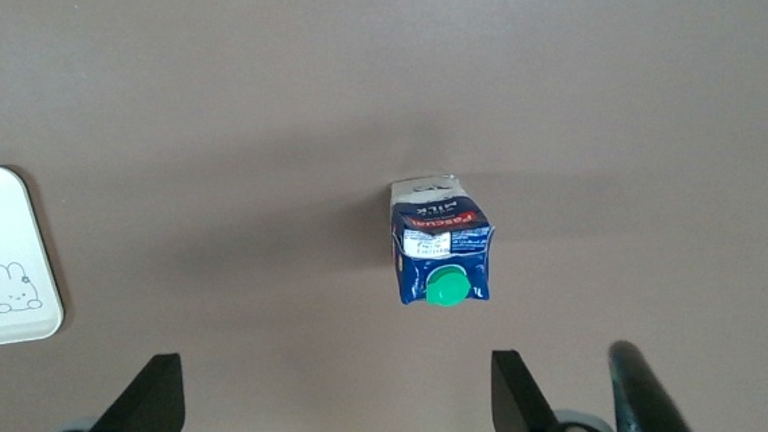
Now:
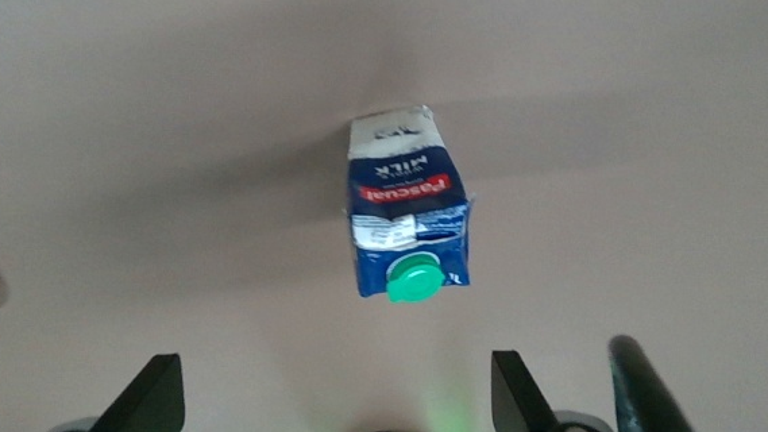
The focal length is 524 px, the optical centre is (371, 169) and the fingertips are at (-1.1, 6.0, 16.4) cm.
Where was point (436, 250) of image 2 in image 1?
[464, 264]
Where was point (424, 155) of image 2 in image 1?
[454, 201]
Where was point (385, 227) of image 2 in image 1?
[428, 239]
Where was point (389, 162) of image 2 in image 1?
[427, 206]
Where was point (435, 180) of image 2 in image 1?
[464, 215]
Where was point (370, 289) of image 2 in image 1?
[411, 296]
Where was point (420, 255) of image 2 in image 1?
[452, 267]
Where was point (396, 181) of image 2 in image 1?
[433, 216]
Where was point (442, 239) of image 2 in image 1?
[470, 253]
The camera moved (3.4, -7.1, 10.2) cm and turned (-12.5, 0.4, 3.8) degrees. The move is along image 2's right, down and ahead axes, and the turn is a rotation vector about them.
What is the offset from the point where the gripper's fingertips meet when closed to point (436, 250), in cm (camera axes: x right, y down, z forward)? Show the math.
Match in image 1: (464, 264)
Lens distortion: small
Without the rotation = (464, 264) rotated by (12.5, -0.4, -3.8) degrees = (461, 143)
Disparity in y = 143 - 250 = -107 px
Pixels from centre = 143 - 169 = -26 px
Depth = (focal length * move down - pixels from centre * move ahead) / disparity = (524 * (-7.1) - (-26) * 10.2) / (-107) = (-3720.4 - (-265.2)) / (-107) = -3455.2 / (-107) = 32.3 cm
Right of the camera = (x - centre x) * depth / focal length = (436 - 371) * 32.3 / 524 = 4.0 cm
Down from the camera = (y - centre y) * depth / focal length = (250 - 169) * 32.3 / 524 = 5.0 cm
From the fingertips = (right, down, depth) - fingertips = (4.0, 5.0, 32.3) - (-1.1, 6.0, 16.4) = (5.1, -1.0, 15.9) cm
Between the fingers? no
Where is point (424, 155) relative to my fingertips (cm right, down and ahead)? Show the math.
Match in image 1: (454, 201)
Lens distortion: small
Without the rotation = (454, 201) rotated by (12.5, -0.4, -3.8) degrees = (449, 81)
Disparity in y = 81 - 155 = -74 px
Pixels from centre = 81 - 169 = -88 px
Depth = (focal length * move down - pixels from centre * move ahead) / disparity = (524 * (-7.1) - (-88) * 10.2) / (-74) = (-3720.4 - (-897.6)) / (-74) = -2822.8 / (-74) = 38.1 cm
Right of the camera = (x - centre x) * depth / focal length = (424 - 371) * 38.1 / 524 = 3.9 cm
Down from the camera = (y - centre y) * depth / focal length = (155 - 169) * 38.1 / 524 = -1.0 cm
From the fingertips = (right, down, depth) - fingertips = (3.9, -1.0, 38.1) - (-1.1, 6.0, 16.4) = (5.0, -7.0, 21.7) cm
Between the fingers? no
